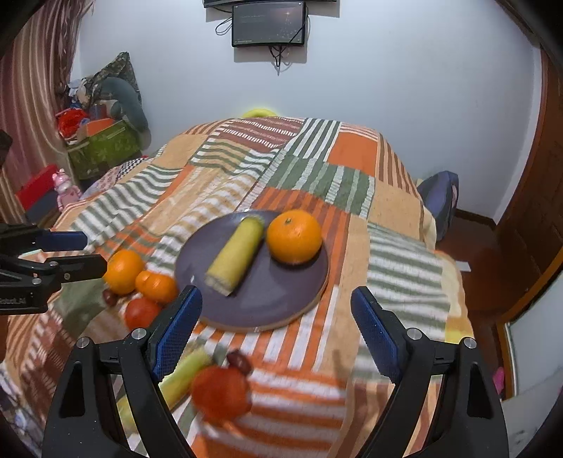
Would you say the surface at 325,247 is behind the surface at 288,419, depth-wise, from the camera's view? Yes
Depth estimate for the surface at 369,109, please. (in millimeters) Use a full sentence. From the lens, the surface at 369,109 is about 1033 mm away.
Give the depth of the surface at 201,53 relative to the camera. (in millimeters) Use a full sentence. The range from the camera to the surface at 201,53 is 927 mm.
